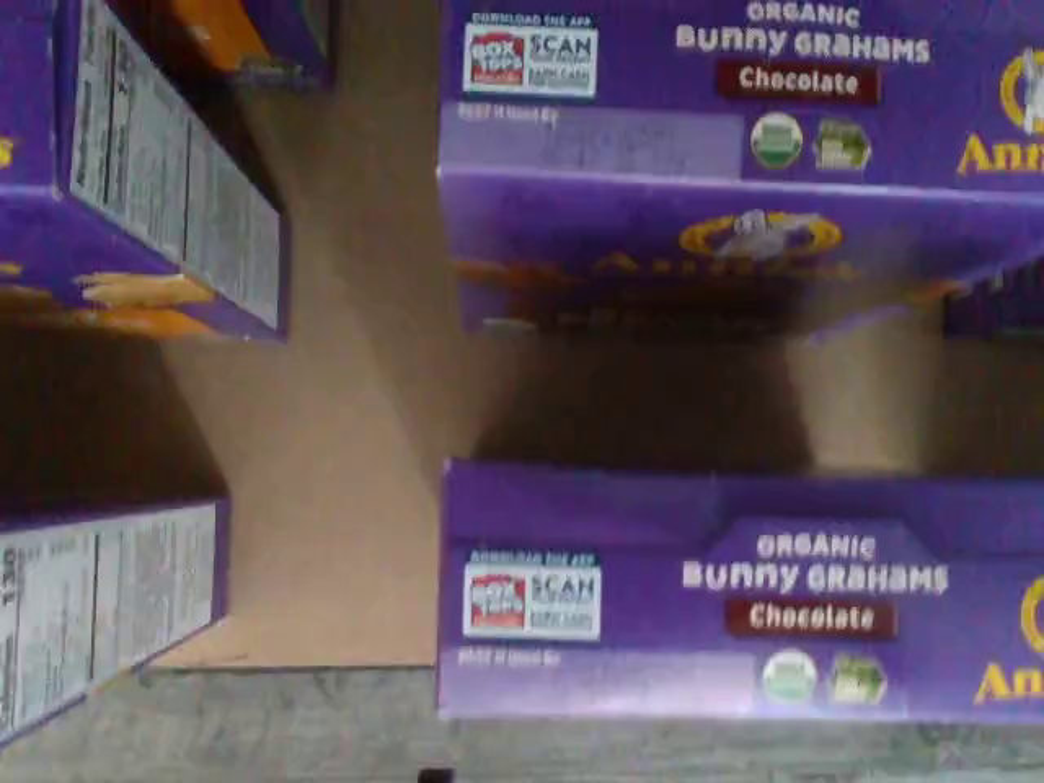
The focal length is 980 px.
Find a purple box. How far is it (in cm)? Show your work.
Location: (604, 594)
Opposite edges: (740, 718), (742, 478)
Span in pixels = √((742 - 740)² + (718 - 478)²) = 240 px
True span ≈ 4.3 cm
Depth = focal length · true span / span in pixels = 980 · 4.3 / 240 = 17.6 cm
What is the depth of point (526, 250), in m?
0.239
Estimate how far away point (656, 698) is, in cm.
17.8
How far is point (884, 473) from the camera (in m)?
0.386
